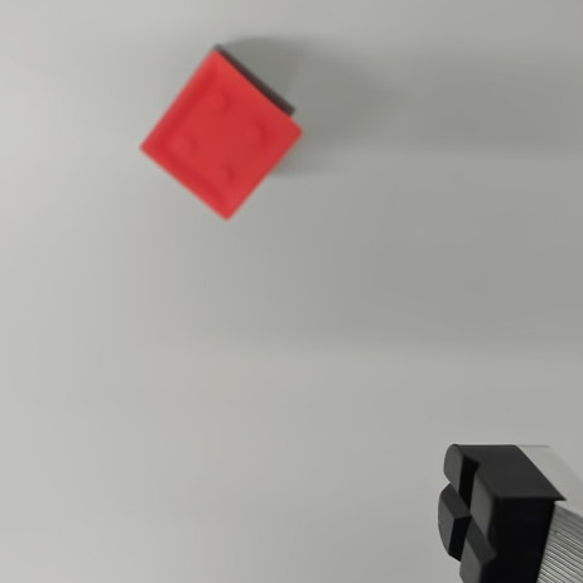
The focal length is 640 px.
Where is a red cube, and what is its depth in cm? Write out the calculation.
Location: (221, 133)
Edges: (181, 183), (259, 89)
Apparent size = sqrt((259 - 181)^2 + (183 - 89)^2) = 122 px
Physical size: about 5.5 cm
Distance = focal length * physical size / apparent size = 640 * 5.5 / 122 = 28.9 cm
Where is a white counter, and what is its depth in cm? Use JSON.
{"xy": [39, 302], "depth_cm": 42.7}
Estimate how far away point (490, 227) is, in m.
0.417
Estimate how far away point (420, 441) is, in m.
0.464
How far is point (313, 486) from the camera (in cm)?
47.4
